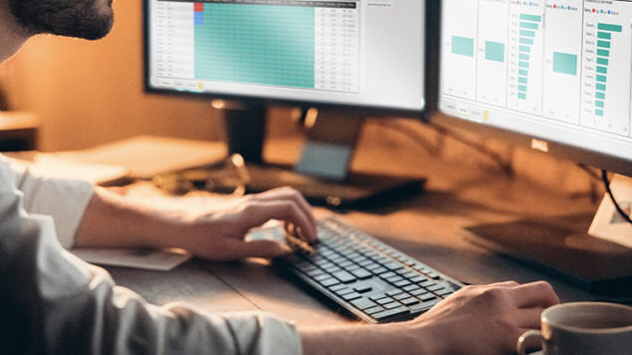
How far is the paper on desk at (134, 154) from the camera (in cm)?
186.7
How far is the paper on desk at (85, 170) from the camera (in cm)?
171.5
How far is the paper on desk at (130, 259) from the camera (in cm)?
129.8
